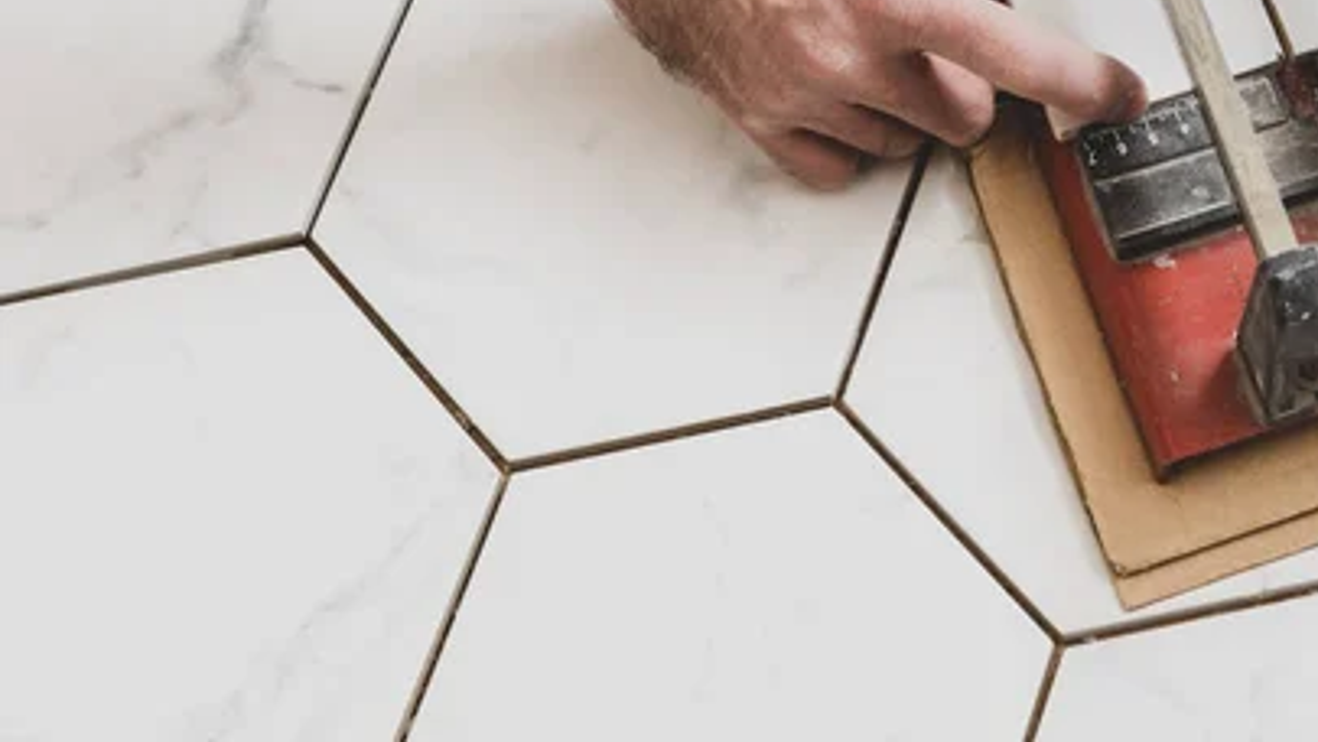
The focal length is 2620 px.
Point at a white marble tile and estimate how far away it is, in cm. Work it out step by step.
Location: (587, 222)
Edge pixels: (385, 86), (828, 385)
Apparent span = sqrt((828 - 385)^2 + (385 - 86)^2) = 534 px
Actual span: about 19.1 cm
Depth = focal length * actual span / apparent span = 2620 * 19.1 / 534 = 93.7 cm
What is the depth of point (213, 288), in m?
0.93
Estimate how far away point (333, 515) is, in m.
0.91
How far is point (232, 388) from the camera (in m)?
0.92
